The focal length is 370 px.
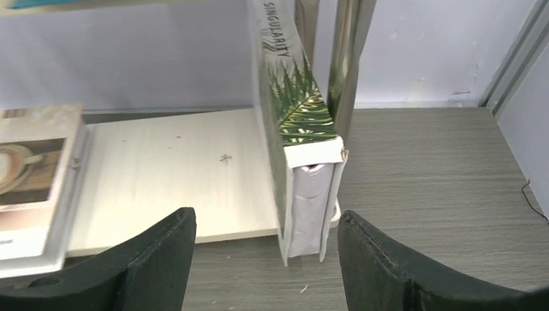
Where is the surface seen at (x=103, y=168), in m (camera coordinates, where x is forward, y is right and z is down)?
(0.469, -0.222, 0.017)

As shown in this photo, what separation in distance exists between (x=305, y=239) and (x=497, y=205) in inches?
12.66

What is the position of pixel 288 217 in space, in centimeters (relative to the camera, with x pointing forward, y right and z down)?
(30.9, 1.2, 5.2)

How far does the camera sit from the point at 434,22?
0.54 meters

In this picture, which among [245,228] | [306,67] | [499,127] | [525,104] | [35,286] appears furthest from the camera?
[499,127]

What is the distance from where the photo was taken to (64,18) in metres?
0.53

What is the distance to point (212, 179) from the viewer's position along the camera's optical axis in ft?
1.49

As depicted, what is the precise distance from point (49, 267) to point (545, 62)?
0.69 m

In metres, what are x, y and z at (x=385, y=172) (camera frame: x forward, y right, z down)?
(0.535, 0.163, 0.025)

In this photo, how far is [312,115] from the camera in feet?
0.93

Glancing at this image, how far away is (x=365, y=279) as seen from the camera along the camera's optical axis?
10.6 cm

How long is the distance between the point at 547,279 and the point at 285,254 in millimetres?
331

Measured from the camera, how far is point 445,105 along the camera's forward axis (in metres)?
0.65

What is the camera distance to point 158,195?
440 millimetres

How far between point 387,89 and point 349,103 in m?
0.38

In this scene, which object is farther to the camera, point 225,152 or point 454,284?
point 225,152

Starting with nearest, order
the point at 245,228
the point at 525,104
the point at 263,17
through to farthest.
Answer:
the point at 263,17 → the point at 245,228 → the point at 525,104

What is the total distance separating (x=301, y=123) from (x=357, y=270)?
0.17 metres

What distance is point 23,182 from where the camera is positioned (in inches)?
16.02

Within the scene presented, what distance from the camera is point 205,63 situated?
58.7 cm

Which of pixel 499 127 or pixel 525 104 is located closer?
pixel 525 104

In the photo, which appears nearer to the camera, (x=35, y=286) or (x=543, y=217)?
(x=35, y=286)

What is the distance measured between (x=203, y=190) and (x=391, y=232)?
248 millimetres
